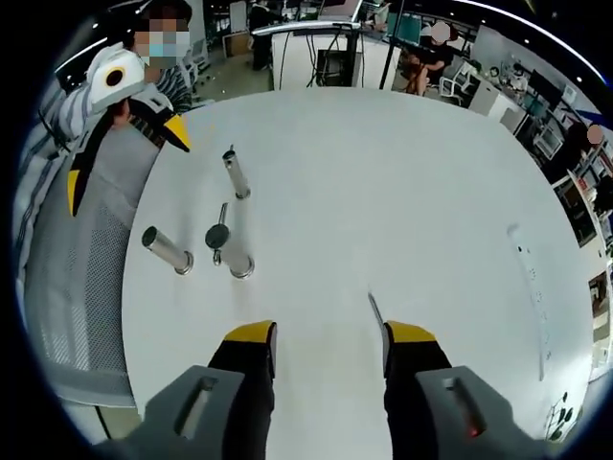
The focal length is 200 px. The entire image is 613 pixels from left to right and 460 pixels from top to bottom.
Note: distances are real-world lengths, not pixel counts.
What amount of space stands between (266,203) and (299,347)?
15.3 centimetres

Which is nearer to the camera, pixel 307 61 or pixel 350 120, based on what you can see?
pixel 350 120

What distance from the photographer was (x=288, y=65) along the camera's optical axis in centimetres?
135.5

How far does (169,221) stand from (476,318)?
1.271ft

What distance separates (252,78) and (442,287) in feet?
10.785

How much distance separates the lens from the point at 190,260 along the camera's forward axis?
0.593ft

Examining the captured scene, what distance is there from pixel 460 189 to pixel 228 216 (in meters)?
0.329

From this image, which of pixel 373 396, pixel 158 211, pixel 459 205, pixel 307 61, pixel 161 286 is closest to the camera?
pixel 373 396

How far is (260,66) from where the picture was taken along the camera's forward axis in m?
2.453

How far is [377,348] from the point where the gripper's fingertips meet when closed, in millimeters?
69

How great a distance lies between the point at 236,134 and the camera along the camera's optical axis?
0.940 ft

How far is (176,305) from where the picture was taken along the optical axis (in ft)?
0.523

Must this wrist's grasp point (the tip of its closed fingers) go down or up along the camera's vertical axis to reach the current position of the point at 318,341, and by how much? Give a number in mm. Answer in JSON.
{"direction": "down", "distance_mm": 30}

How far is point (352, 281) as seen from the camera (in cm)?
18.5

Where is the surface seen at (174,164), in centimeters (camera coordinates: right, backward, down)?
(-23.5, -25.4, -11.4)

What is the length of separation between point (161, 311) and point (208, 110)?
1.340 feet

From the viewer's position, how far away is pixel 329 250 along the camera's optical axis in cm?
19.9

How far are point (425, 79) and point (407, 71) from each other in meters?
0.230

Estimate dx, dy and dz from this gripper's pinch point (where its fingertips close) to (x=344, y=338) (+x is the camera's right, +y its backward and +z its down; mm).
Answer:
(17, -34, 29)

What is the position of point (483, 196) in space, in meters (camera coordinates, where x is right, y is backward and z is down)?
(0.277, -0.258, -0.064)

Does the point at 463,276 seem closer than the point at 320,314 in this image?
No

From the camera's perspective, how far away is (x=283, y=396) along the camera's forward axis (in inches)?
5.16

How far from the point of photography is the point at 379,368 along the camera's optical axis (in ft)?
0.480

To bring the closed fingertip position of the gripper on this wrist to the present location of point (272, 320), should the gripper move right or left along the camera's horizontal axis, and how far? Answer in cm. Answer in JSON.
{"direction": "left", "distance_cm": 4.5}

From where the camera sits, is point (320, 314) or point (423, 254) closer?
point (320, 314)

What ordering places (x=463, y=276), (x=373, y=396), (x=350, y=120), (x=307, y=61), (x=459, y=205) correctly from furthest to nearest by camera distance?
(x=307, y=61)
(x=350, y=120)
(x=459, y=205)
(x=463, y=276)
(x=373, y=396)

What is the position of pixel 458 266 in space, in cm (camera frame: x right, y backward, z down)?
(16.2, -19.6, 3.8)
